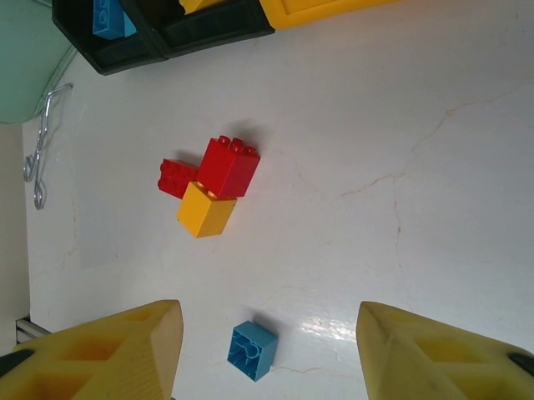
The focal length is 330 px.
**Question:** Which way, left or right, is the wrong direction to pan the camera to centre the blue bricks?
**Answer:** right

**Question:** Suppose the lone blue brick at (x=253, y=350) stays put and the blue bricks gets nudged away from it. Seen from the camera, does the blue bricks slide left or right?
**Answer:** left

